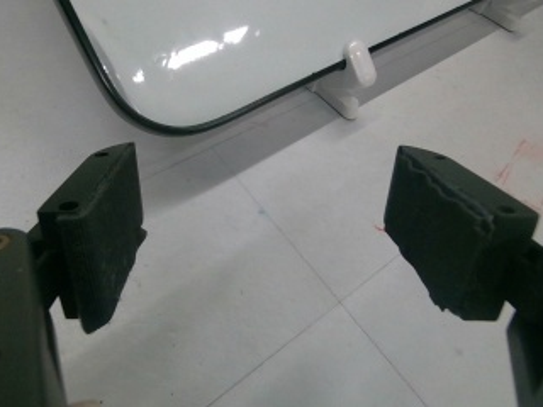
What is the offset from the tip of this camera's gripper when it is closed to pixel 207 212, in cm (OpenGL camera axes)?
(-2.4, -0.9, -5.1)

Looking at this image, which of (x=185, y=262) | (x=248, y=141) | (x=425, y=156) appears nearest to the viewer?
(x=425, y=156)

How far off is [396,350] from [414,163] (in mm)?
78

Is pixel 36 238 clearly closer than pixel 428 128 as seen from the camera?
Yes

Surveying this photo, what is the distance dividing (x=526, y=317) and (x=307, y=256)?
8.8cm

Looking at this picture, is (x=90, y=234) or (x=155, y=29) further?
(x=155, y=29)

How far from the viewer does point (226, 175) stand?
0.561 feet

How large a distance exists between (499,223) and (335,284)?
8.3cm

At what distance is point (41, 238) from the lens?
0.07m

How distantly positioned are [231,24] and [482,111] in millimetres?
162

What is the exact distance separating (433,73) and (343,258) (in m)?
0.15

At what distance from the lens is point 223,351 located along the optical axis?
13.0 cm

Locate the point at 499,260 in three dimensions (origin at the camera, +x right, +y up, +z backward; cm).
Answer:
(4.7, -1.2, -8.0)

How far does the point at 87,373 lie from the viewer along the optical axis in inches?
4.63

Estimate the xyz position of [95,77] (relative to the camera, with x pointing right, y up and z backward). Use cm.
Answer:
(-6.1, 4.4, -12.4)

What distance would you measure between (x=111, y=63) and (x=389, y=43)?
0.459ft

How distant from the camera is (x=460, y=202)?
83 millimetres

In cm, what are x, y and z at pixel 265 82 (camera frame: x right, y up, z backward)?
(-0.3, 5.1, -15.6)

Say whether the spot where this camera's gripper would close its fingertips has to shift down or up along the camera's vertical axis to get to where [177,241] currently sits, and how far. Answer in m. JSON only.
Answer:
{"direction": "down", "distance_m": 0.020}

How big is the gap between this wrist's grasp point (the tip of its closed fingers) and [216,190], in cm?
6.2

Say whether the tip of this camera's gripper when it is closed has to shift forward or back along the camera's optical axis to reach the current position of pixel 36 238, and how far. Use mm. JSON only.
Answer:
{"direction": "back", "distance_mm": 34}

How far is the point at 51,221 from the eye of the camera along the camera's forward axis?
71 millimetres

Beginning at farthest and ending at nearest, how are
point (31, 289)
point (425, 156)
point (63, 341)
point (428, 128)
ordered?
point (428, 128), point (63, 341), point (425, 156), point (31, 289)

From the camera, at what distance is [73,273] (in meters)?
0.07

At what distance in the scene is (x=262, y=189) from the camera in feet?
0.56

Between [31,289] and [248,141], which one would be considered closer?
[31,289]

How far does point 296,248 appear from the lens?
0.16 meters
